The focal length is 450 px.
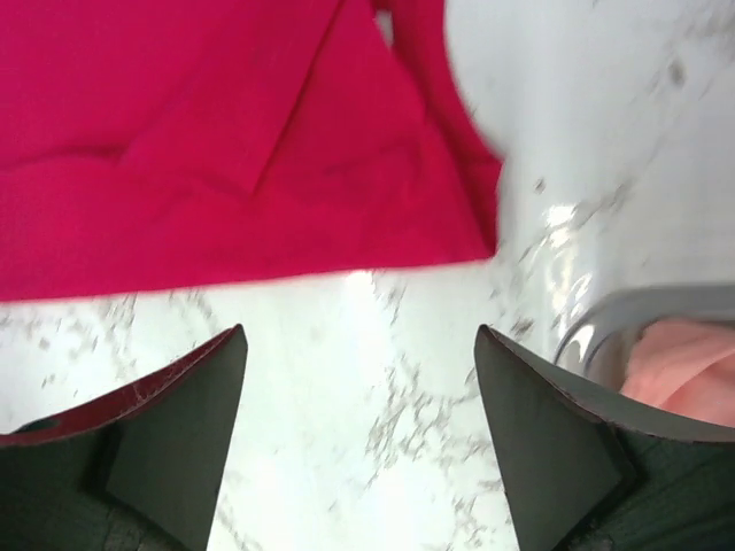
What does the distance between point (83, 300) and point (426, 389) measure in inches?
11.24

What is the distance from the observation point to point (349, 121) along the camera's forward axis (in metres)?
0.265

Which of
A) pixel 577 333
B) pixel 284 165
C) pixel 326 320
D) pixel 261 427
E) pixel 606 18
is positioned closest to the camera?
pixel 606 18

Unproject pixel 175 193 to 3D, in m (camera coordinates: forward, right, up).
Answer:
(0.310, -0.132, 0.058)

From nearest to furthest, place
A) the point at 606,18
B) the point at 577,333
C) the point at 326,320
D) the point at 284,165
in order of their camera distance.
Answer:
the point at 606,18 → the point at 577,333 → the point at 284,165 → the point at 326,320

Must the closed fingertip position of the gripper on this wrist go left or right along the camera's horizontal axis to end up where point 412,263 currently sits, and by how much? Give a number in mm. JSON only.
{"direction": "right", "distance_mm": 31}

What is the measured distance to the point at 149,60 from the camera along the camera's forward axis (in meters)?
0.290

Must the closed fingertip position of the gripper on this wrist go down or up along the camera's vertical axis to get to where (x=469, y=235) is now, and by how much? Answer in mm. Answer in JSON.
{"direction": "up", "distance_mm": 44}

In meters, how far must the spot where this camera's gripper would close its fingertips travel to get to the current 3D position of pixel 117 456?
0.087

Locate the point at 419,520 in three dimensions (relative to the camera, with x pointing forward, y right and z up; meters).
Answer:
(0.330, 0.040, -0.181)

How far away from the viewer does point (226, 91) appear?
0.280m

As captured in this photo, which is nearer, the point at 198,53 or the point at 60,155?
the point at 198,53

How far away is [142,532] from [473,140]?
0.232 metres

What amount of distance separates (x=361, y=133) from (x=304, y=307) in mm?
121

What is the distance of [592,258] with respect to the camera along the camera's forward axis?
25.0 cm

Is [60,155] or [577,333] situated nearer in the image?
[577,333]

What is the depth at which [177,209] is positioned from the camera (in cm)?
31.2

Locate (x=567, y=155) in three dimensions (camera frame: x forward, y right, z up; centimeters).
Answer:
(24.0, 10.9, 6.5)

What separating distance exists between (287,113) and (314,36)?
46mm

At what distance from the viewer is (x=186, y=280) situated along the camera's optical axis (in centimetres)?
32.6

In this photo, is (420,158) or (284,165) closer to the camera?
(420,158)

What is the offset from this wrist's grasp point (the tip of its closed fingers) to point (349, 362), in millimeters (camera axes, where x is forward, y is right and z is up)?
(162, -9, -38)

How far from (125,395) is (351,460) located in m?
0.270

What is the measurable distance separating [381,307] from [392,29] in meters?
0.164

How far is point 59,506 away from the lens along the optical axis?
0.059m

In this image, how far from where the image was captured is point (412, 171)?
261 millimetres

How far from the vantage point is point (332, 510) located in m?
0.351
